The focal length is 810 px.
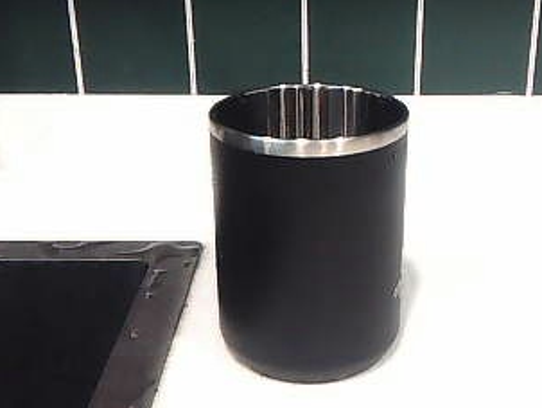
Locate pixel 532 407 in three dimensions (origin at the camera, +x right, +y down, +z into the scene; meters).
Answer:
(0.107, 0.083, 0.331)

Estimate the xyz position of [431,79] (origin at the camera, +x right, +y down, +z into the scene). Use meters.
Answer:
(0.110, -0.085, 0.553)

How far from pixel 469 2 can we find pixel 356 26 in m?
0.076

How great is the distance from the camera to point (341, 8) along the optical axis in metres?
0.537

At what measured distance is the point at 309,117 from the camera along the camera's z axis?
0.381m

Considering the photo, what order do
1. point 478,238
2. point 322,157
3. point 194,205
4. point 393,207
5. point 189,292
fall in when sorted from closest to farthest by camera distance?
point 322,157
point 393,207
point 189,292
point 478,238
point 194,205

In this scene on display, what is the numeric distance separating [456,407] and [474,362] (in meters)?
0.034

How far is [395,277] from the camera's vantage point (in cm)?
35.5

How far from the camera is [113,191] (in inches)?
21.85

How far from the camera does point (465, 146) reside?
0.554 metres

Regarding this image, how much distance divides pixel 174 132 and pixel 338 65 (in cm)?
12.1

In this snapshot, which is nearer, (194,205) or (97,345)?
(97,345)

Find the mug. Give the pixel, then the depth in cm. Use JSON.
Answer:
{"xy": [307, 230], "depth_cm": 32.2}

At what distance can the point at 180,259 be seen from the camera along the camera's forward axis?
1.485 ft

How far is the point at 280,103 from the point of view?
1.235ft

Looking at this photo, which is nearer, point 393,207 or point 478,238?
point 393,207

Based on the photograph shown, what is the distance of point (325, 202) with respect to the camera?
0.316m

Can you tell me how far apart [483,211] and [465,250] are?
59 mm
